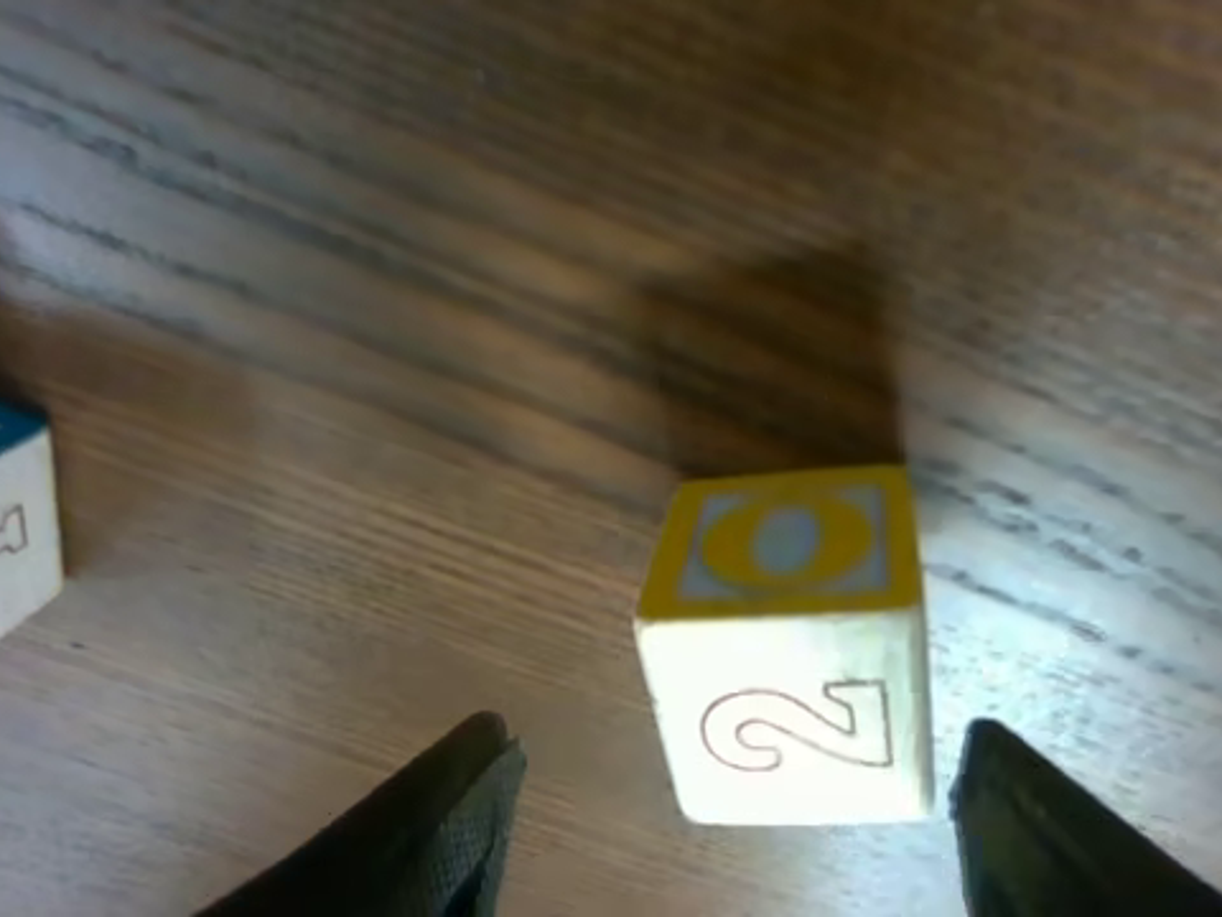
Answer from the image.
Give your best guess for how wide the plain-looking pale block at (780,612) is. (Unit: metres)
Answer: Somewhere near 0.029 metres.
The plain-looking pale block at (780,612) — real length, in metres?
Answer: It comes to about 0.041 metres.
